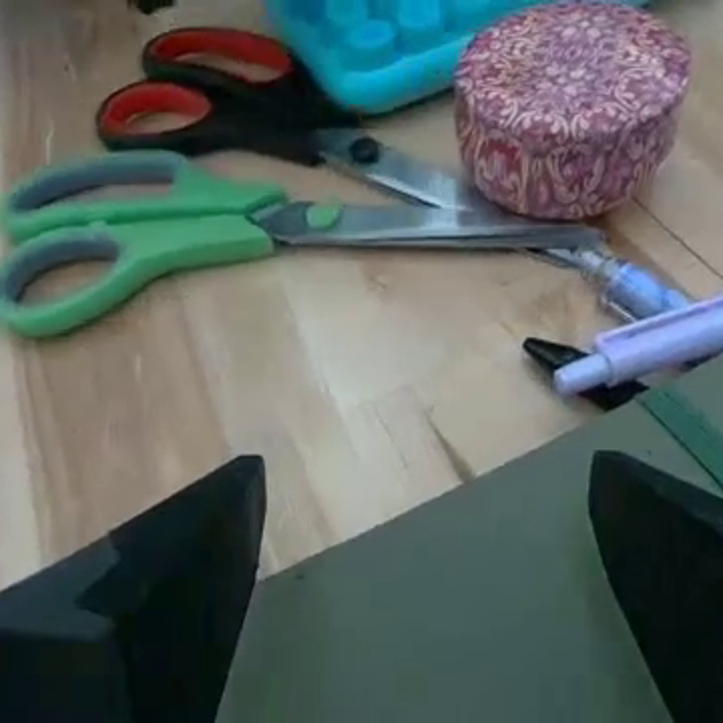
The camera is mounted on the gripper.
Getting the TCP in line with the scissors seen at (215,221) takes 5.9 centimeters left and 2.6 centimeters up.
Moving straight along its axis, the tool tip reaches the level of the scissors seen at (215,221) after 11.8 centimeters.
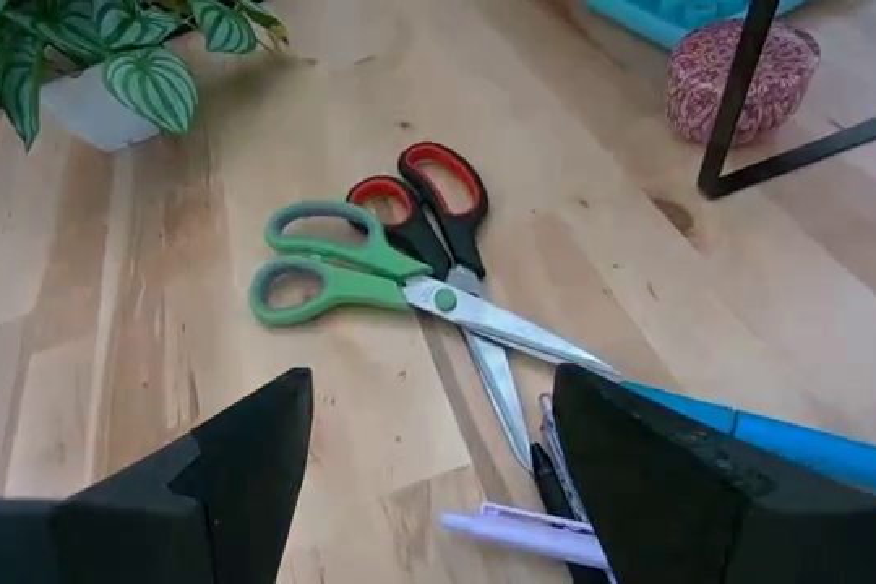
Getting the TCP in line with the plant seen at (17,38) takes 23.5 centimeters left and 9.2 centimeters up.
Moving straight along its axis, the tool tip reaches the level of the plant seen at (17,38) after 25.9 centimeters.
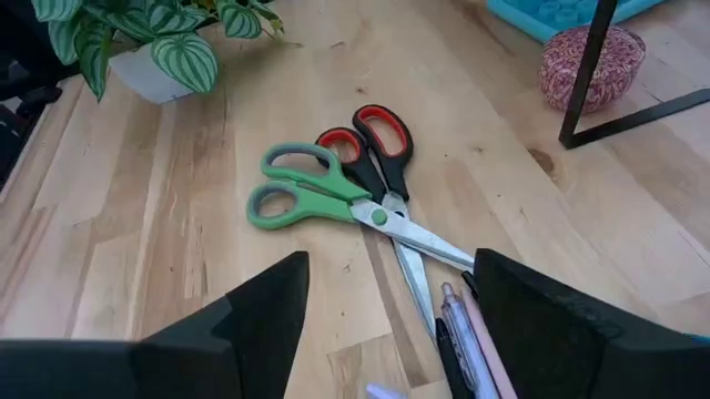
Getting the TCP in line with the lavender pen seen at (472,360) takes 4.8 centimeters right and 8.2 centimeters down.
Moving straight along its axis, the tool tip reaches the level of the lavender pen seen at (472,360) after 4.6 centimeters.
